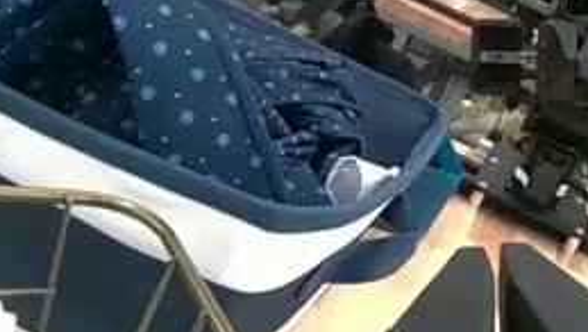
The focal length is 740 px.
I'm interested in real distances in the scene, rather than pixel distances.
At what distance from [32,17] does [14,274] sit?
95 millimetres

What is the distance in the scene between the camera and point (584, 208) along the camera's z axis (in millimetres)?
740

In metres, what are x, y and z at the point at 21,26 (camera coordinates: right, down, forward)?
(-0.099, -0.052, 0.295)

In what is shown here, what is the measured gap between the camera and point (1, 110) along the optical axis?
0.904 ft

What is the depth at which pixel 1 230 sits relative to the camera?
289mm

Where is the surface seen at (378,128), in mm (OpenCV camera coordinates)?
(59, -26, 500)

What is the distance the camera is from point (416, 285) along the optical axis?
0.54 m

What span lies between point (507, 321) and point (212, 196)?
18.0cm

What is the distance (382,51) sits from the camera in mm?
630

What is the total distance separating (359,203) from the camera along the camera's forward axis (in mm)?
307

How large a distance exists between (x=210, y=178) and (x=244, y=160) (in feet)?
0.05

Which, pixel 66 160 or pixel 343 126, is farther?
pixel 343 126

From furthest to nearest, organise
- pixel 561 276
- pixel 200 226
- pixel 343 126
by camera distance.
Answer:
1. pixel 343 126
2. pixel 200 226
3. pixel 561 276

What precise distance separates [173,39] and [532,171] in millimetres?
551

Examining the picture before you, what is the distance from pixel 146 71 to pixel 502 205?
543 millimetres

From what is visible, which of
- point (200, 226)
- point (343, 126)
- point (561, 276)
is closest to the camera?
point (561, 276)

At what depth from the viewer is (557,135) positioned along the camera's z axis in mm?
720

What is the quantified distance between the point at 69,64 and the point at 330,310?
0.24 m

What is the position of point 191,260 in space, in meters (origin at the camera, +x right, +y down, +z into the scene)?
(-0.033, 0.032, 0.264)

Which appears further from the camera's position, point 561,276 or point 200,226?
point 200,226

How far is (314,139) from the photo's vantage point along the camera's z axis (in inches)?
14.84

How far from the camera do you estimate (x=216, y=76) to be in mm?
280
